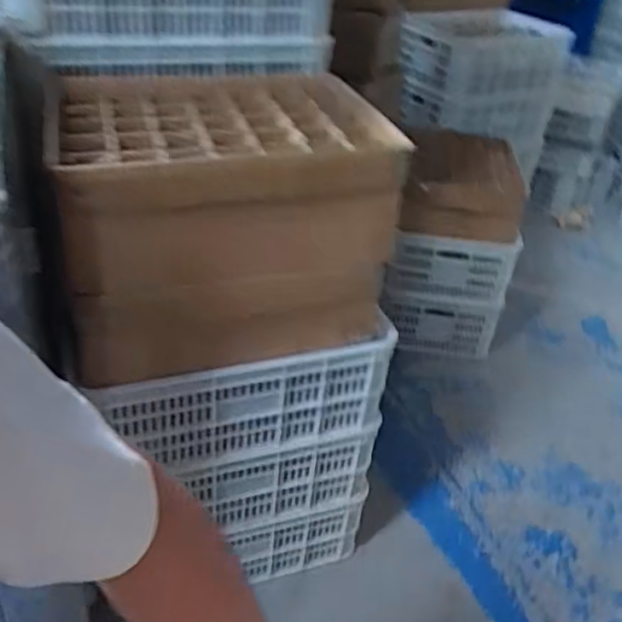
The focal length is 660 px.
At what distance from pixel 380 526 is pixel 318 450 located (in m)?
0.489

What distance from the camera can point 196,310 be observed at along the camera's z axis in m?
1.107

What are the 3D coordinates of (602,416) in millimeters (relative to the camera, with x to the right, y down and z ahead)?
(978, 355, 2236)

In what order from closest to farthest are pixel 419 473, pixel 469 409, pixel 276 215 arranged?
1. pixel 276 215
2. pixel 419 473
3. pixel 469 409

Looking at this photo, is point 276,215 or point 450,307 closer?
point 276,215

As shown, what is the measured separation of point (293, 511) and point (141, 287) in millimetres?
707

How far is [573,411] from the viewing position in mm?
2243

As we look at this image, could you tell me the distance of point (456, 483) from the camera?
6.398 ft

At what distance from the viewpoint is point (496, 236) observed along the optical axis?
2.122 metres

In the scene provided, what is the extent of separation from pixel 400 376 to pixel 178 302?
1.357 meters

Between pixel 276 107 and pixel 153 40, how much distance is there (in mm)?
299

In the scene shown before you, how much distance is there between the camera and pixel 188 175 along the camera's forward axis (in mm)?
946

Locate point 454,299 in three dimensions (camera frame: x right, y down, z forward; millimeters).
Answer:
(498, -41, 2312)

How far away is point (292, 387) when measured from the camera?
1283mm

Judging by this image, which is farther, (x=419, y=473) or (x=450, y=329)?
(x=450, y=329)

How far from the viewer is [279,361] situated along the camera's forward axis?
4.024ft

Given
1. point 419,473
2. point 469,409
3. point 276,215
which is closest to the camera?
point 276,215

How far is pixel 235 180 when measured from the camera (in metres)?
0.973

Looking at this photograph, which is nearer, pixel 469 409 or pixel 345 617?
pixel 345 617

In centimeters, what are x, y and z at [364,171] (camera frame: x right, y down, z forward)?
(8.5, -22.1, 105.2)

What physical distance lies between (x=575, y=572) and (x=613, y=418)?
70.8 centimetres

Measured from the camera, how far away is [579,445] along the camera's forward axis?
7.031 feet

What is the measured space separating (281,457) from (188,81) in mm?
777
